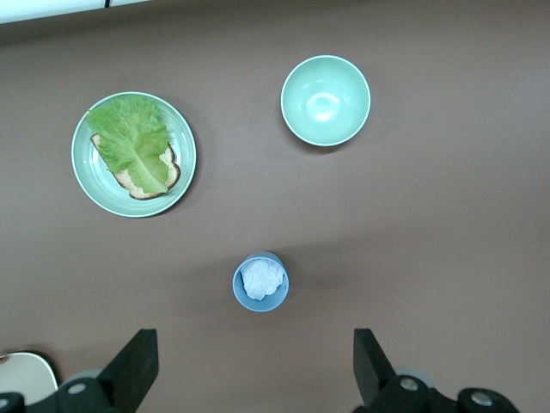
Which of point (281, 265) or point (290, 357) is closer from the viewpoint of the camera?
point (281, 265)

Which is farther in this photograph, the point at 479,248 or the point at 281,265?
the point at 479,248

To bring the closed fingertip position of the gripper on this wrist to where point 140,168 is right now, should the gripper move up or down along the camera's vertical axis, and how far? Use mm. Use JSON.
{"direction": "up", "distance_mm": 127}

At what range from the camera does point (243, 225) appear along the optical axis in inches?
22.31

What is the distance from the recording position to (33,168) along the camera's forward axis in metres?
0.556

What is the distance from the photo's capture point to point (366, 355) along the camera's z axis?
0.126m

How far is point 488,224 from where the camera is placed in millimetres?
570

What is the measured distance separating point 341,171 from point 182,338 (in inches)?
15.69

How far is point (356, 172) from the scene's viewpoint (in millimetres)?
562

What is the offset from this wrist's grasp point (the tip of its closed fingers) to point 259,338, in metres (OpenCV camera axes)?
(-0.021, 0.162, 0.416)

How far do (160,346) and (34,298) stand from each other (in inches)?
9.14

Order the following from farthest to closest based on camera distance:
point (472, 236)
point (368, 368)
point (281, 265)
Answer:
point (472, 236) → point (281, 265) → point (368, 368)

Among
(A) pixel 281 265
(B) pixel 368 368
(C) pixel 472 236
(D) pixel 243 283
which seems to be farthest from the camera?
(C) pixel 472 236

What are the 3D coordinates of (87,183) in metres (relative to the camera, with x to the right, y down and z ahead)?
(-0.310, -0.043, 0.538)

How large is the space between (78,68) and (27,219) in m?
0.269

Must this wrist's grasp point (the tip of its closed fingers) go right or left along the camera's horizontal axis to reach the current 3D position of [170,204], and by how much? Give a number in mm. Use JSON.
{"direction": "left", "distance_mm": 162}

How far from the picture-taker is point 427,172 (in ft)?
1.848

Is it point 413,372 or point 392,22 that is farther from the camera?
point 413,372

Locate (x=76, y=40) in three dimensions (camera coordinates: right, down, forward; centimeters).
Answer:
(-33.2, -27.8, 54.3)

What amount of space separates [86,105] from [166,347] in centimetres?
43.3

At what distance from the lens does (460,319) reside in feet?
1.909

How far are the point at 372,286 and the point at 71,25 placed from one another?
66.4 centimetres

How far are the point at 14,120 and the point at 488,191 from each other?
2.656 feet

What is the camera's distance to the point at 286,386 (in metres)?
0.587

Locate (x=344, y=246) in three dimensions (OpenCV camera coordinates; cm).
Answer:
(11.4, 6.2, 57.1)

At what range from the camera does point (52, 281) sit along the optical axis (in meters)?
0.570

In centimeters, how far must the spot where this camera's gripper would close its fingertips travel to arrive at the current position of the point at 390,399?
8.1
